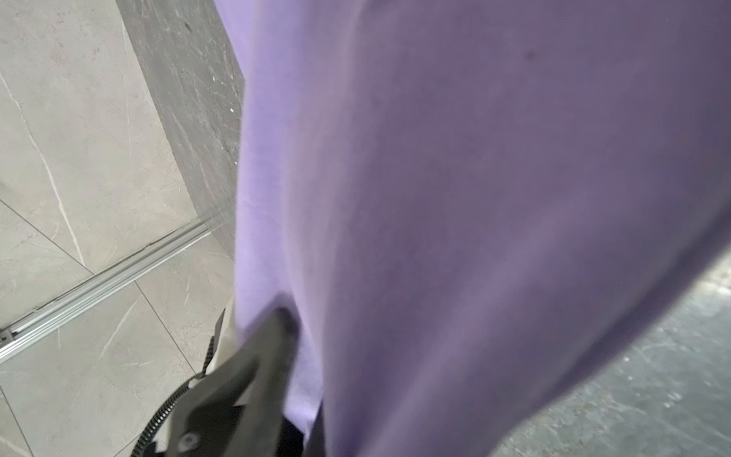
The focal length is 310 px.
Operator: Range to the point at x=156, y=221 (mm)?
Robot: 659
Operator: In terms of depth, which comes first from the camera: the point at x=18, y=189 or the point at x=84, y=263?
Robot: point at x=18, y=189
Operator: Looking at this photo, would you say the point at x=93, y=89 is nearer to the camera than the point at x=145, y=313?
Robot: yep
